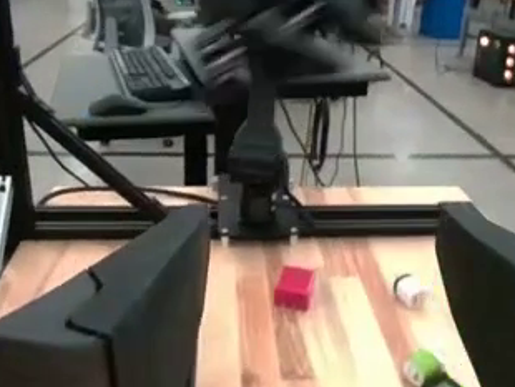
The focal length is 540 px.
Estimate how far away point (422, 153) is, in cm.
365.9
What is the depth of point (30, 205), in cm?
80.4
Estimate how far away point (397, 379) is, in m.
0.596
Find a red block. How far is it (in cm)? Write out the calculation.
Position in the image: (294, 286)
Edge pixels: (291, 310), (298, 266)
Size in pixels = √((298 - 291)² + (310 - 266)²) = 45 px
Actual size ≈ 5.9 cm
Distance from the camera = focal length × actual size / size in pixels = 540 × 5.9 / 45 = 70.8 cm
